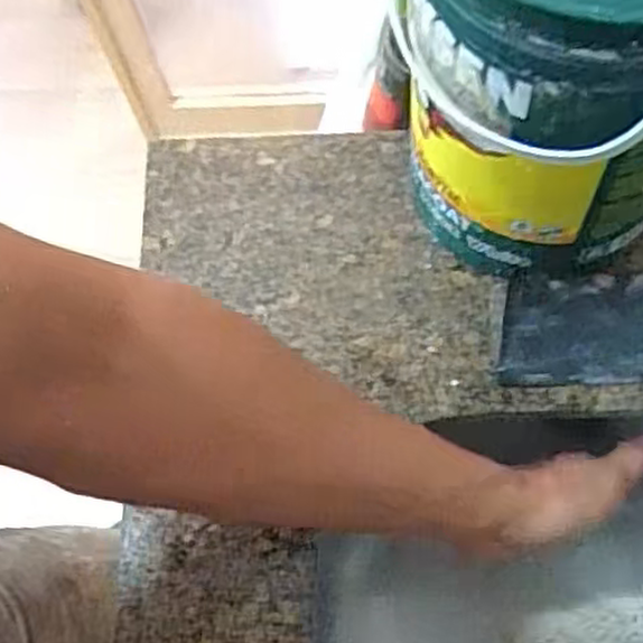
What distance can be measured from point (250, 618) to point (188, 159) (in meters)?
0.303

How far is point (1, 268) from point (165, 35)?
5.473 ft

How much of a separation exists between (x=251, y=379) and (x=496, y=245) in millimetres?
192

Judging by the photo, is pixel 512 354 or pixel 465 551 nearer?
pixel 512 354

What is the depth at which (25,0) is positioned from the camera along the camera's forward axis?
5.962ft

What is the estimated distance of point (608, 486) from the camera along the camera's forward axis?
45.1 centimetres

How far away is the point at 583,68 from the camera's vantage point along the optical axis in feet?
1.105

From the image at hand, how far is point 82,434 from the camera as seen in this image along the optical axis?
33.8 cm

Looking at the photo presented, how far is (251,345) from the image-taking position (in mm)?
368

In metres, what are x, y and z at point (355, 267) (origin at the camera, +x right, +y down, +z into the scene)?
(0.023, -0.033, 0.519)

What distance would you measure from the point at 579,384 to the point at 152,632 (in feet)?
0.944

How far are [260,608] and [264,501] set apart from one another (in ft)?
0.293

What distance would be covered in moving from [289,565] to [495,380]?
0.165 meters

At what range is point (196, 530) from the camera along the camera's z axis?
17.91 inches

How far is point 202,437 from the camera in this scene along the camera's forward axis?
0.359 metres

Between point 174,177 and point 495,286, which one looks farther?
point 174,177

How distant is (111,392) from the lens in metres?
0.337

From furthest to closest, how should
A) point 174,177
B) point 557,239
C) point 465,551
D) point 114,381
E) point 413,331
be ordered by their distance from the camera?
1. point 465,551
2. point 174,177
3. point 413,331
4. point 557,239
5. point 114,381

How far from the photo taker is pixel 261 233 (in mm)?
534

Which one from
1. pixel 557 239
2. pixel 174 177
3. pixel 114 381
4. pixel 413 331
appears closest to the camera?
pixel 114 381

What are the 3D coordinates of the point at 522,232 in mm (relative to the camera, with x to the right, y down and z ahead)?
(115, -49, 456)

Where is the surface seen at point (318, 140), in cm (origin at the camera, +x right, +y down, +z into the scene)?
(0.0, -11.9, 56.3)
